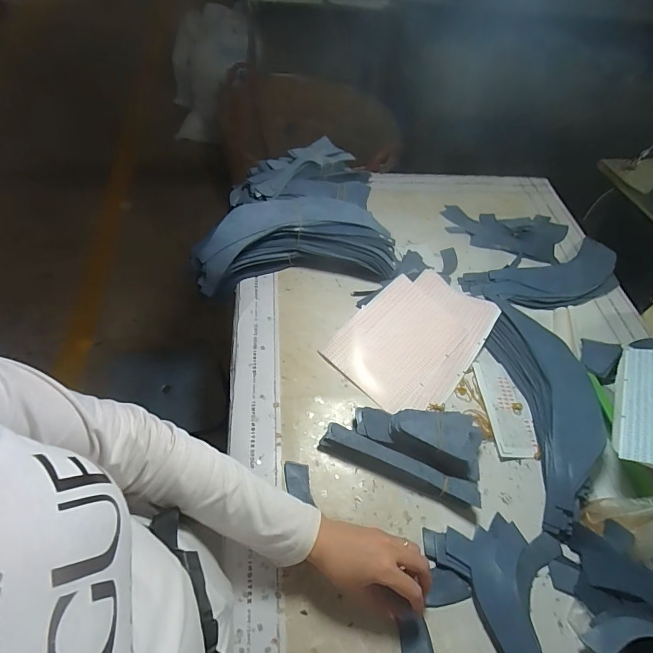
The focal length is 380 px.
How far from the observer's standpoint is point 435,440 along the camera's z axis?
476 millimetres

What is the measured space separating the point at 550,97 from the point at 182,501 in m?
1.981

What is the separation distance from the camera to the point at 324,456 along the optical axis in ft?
1.676

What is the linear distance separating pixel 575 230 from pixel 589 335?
11.88 inches

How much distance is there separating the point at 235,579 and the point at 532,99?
1958 millimetres

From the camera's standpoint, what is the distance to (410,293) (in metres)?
0.643

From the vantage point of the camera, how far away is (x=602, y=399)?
0.535 metres

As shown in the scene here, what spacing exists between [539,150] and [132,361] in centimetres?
179.1

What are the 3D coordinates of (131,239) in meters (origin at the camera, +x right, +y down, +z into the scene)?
(-0.900, -0.403, 1.768)

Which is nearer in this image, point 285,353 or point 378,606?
point 378,606

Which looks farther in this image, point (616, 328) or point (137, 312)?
point (137, 312)

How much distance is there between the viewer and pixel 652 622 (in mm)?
389

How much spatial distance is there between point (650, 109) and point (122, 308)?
2.492 m

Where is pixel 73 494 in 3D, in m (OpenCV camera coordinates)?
(-0.131, 0.087, 0.198)

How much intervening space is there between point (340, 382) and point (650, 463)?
1.258ft

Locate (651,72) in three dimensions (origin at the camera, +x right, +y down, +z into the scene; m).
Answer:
(1.273, -0.996, 1.499)

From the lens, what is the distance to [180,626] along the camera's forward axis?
276mm

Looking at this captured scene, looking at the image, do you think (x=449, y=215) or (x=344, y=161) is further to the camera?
(x=449, y=215)

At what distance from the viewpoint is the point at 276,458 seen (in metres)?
0.502

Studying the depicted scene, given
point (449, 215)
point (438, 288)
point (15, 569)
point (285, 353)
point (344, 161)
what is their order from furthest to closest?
point (449, 215)
point (344, 161)
point (438, 288)
point (285, 353)
point (15, 569)

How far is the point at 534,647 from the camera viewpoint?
0.406 m

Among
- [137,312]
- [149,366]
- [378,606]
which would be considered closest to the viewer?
[378,606]

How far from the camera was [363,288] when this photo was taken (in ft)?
2.211
